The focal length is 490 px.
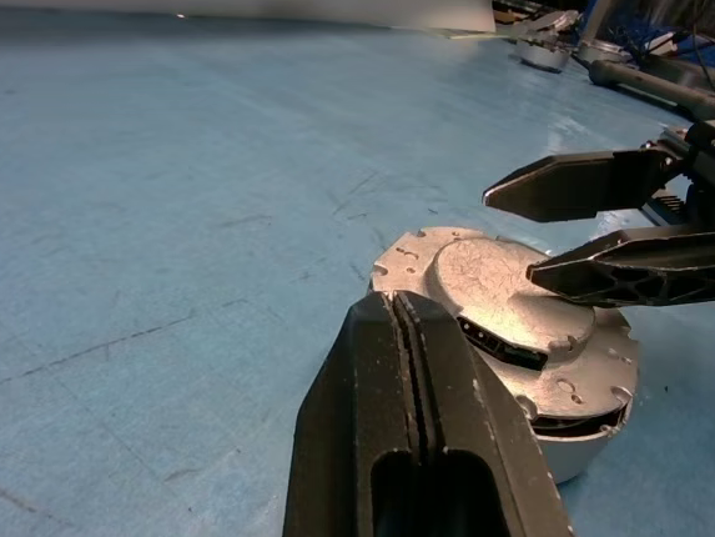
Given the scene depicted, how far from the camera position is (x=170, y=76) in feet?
1.36

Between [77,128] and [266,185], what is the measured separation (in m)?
0.13

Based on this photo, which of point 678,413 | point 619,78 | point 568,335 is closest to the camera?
point 568,335

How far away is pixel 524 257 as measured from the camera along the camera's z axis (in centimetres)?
17.9

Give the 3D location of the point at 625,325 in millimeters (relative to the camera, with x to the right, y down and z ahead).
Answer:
(91, 19, 168)

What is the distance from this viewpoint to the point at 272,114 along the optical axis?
0.39 metres

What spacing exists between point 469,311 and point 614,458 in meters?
0.08

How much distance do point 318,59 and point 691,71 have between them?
78.0 centimetres

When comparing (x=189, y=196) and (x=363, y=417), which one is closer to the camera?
(x=363, y=417)

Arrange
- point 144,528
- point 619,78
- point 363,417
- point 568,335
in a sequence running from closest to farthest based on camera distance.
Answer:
point 363,417 < point 144,528 < point 568,335 < point 619,78

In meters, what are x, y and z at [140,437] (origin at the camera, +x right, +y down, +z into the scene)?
(-0.063, 0.050, 0.141)

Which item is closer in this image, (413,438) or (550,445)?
(413,438)

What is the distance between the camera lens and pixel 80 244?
208mm

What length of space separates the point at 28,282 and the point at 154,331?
5.5 centimetres

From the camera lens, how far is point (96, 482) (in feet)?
0.42

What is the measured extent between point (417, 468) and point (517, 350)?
0.294 feet

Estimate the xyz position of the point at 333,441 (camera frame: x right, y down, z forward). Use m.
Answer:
(-0.003, 0.022, 0.061)

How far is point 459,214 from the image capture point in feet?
1.02

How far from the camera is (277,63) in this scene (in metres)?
0.53

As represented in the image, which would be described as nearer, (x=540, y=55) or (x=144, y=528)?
(x=144, y=528)

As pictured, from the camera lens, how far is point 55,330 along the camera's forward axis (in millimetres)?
167

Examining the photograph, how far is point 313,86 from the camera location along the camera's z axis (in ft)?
1.58

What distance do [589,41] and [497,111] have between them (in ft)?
1.99
